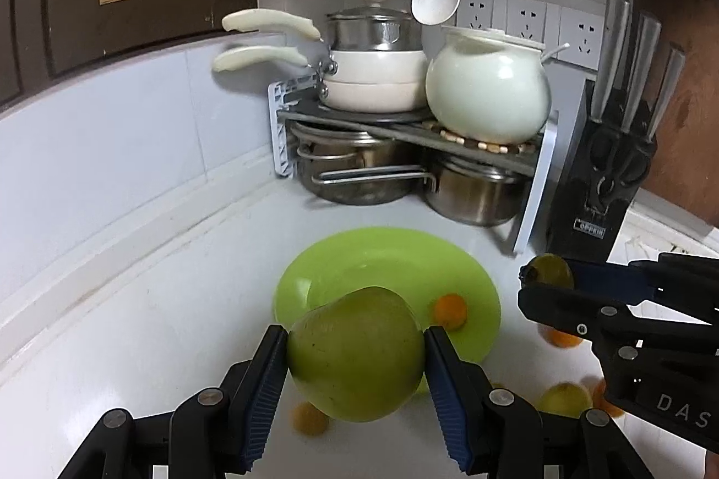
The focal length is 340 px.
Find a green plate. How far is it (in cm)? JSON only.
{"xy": [415, 264], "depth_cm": 38.5}
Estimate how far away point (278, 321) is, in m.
0.30
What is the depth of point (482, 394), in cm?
7.4
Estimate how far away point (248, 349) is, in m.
0.30
